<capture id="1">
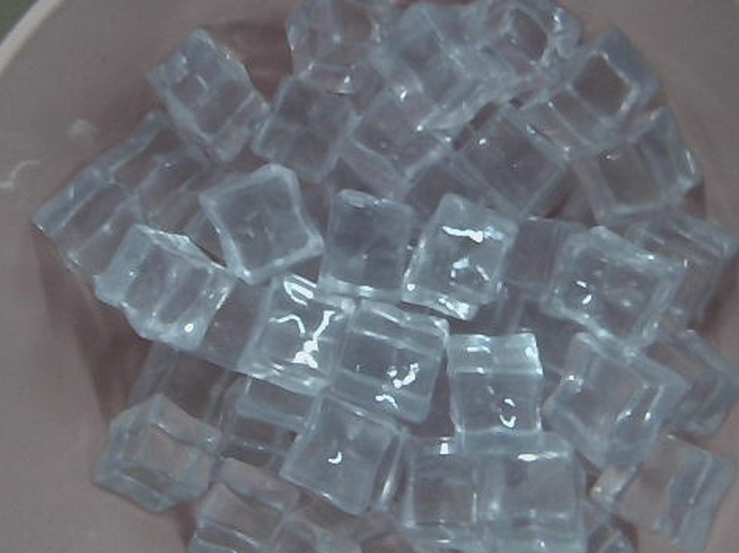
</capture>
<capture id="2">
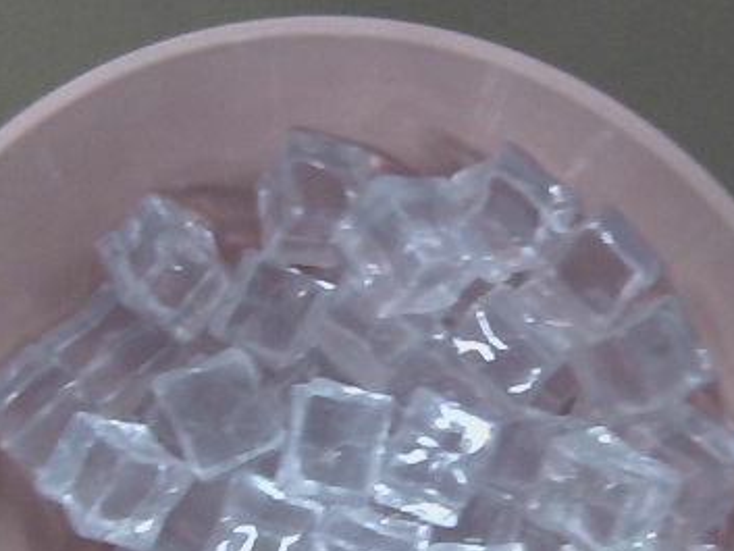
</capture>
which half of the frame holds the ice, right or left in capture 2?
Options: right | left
left
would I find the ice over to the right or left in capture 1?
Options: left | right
right
